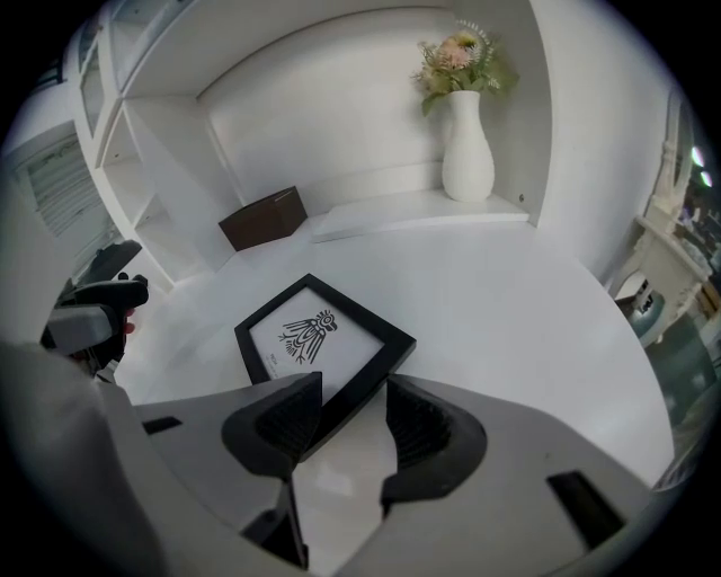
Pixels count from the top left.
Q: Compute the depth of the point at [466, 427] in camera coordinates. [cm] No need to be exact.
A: 4 centimeters
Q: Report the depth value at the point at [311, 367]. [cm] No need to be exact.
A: 14 centimeters
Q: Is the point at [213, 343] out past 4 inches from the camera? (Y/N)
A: Y
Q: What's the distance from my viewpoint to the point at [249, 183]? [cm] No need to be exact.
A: 41 centimeters
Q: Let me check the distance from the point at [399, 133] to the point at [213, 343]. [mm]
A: 544 millimeters
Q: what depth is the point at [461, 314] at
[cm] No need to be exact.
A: 14 centimeters
